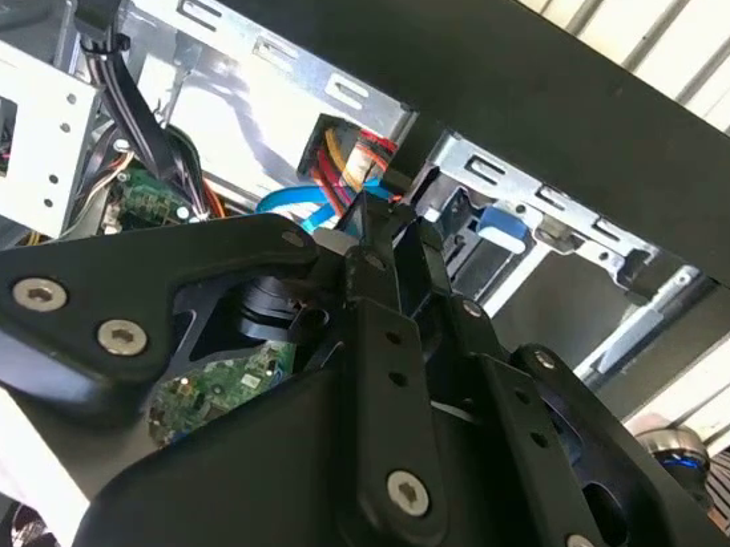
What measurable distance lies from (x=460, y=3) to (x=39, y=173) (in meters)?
0.143

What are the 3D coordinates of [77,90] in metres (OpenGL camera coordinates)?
(-0.088, 0.056, -0.157)

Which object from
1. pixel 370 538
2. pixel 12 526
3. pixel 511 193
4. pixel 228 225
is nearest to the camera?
pixel 370 538

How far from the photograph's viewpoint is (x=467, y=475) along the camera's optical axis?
8.4 cm

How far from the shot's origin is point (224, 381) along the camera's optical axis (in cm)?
42.5

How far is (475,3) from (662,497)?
0.115m

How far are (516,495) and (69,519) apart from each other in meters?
0.060

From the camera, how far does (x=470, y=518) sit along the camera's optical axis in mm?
77

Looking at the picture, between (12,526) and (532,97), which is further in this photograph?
(12,526)

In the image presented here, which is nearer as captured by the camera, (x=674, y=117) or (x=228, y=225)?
(x=228, y=225)

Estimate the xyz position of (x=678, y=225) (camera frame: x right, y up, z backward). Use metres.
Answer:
(0.095, 0.015, -0.160)

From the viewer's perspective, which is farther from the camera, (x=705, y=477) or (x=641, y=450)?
(x=705, y=477)

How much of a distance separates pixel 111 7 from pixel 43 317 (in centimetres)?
10.7

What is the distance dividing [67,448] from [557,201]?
144 millimetres

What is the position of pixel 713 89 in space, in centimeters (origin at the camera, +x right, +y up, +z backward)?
(20.4, 10.8, -30.7)

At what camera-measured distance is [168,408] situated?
0.444 m

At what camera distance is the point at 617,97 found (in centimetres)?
14.0

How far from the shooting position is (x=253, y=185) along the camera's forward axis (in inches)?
13.65

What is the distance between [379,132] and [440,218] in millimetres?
51

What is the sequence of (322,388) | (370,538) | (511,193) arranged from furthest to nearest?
1. (511,193)
2. (322,388)
3. (370,538)

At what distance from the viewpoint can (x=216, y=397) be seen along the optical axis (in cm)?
43.5

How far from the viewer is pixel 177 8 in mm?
137

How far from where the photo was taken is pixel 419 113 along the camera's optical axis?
145 millimetres
